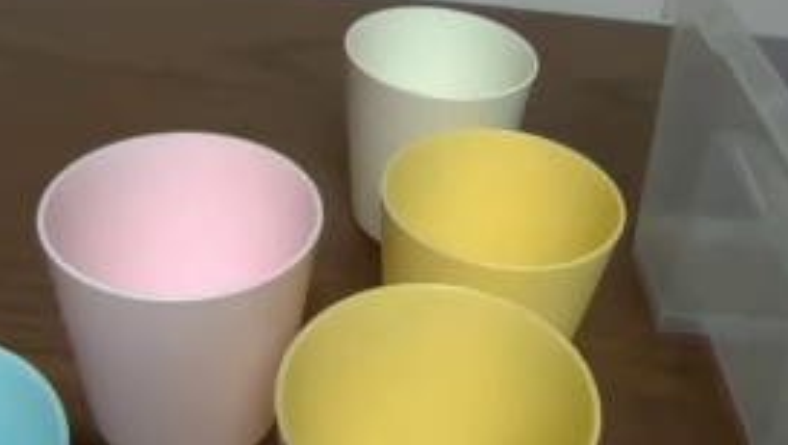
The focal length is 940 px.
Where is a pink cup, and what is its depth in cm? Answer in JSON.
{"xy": [180, 215], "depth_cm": 29.4}
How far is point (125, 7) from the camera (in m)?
0.532
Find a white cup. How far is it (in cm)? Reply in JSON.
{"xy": [443, 65], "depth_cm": 39.0}
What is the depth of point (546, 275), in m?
0.265
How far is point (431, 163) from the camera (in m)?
0.304
